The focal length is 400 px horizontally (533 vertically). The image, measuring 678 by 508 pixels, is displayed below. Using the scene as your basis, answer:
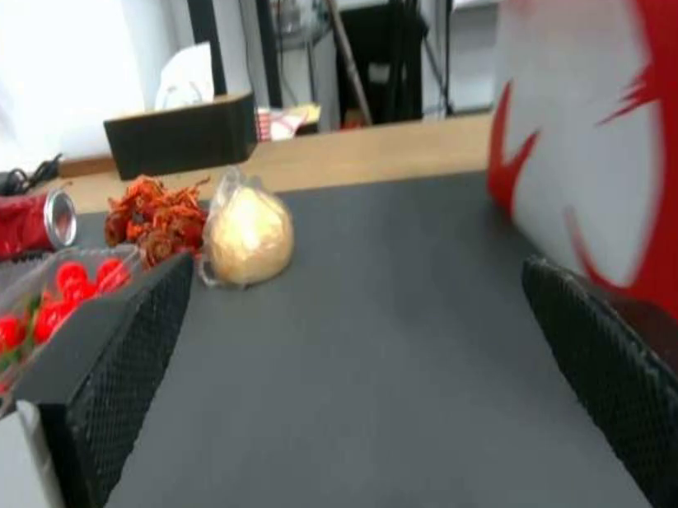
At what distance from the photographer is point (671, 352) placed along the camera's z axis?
81mm

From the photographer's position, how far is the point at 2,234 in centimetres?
43.5

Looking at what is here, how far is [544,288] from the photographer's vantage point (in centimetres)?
11.5

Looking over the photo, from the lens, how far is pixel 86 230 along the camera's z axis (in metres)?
0.50

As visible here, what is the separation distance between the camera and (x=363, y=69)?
8.452 feet

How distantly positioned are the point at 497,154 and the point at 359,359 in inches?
8.07

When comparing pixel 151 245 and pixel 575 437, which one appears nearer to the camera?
pixel 575 437

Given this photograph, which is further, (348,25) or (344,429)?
(348,25)

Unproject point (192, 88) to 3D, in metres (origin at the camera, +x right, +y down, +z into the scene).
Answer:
(-0.248, -0.209, 0.660)

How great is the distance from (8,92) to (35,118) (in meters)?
0.06

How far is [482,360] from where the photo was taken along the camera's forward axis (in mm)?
251

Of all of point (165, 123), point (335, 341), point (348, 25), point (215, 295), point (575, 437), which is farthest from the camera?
point (348, 25)

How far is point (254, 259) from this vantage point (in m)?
0.34

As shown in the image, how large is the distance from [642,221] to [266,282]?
0.875 ft

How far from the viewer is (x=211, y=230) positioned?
352mm

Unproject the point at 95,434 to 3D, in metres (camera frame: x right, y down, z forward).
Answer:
(-0.045, 0.025, 0.071)

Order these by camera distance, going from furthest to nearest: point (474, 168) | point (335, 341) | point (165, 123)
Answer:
point (165, 123) → point (474, 168) → point (335, 341)

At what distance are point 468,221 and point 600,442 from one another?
0.21 m

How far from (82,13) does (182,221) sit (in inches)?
17.20

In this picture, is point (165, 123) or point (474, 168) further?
point (165, 123)

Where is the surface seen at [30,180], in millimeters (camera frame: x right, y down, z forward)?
(-557, -99, 693)

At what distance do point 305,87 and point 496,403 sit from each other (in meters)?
1.67

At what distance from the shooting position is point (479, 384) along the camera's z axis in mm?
237
